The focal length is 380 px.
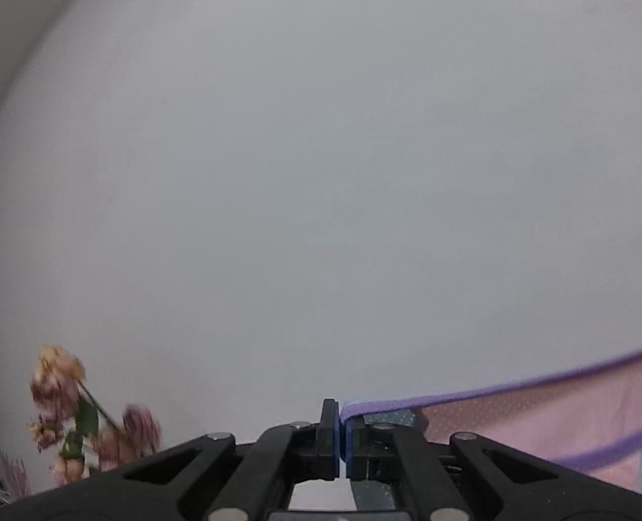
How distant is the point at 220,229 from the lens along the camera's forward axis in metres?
0.618

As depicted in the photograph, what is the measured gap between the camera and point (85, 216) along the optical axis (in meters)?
0.794

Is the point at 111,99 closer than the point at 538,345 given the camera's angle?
No

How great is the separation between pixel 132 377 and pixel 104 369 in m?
0.116

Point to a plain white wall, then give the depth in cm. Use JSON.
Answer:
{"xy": [341, 156], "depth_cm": 53.4}

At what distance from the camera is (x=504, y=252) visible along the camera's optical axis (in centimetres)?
44.5

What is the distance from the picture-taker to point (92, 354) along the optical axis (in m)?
0.789

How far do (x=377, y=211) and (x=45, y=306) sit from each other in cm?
98.9

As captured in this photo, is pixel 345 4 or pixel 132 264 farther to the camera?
pixel 132 264

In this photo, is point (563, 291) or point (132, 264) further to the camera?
point (132, 264)

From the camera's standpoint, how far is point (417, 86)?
48.7 cm

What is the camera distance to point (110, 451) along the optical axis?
478mm

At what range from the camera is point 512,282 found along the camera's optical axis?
0.441 m

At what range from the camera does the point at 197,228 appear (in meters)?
0.640

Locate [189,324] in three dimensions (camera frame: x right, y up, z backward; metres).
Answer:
(-0.239, -0.109, -0.649)

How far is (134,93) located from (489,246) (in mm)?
787

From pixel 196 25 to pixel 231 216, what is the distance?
454 mm

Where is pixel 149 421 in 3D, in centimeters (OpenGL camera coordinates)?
(-27.2, -23.9, -50.7)
